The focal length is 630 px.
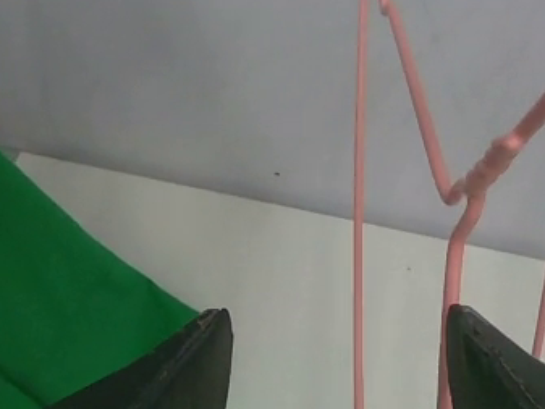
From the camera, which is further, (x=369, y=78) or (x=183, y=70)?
(x=183, y=70)

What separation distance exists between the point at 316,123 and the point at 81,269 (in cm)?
24.6

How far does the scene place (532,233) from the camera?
0.65 meters

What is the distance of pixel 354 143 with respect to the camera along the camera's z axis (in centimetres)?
59.0

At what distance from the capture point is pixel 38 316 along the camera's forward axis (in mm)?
482

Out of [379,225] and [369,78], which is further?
[379,225]

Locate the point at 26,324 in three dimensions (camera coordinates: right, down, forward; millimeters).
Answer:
(-179, 88, 477)

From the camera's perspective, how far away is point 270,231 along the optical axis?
68.0cm

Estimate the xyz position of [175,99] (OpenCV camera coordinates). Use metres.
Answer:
(-0.090, -0.098, 0.612)

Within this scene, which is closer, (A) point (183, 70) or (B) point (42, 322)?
(B) point (42, 322)

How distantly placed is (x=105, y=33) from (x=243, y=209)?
0.23 metres

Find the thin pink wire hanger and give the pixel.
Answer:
(359, 177)

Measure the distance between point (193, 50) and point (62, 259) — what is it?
21.0cm

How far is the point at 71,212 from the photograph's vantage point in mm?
682

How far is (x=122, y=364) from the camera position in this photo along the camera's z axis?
544mm

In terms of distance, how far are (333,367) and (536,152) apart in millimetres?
275

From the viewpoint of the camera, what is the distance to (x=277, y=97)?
581mm

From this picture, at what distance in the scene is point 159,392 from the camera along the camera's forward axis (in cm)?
9.3
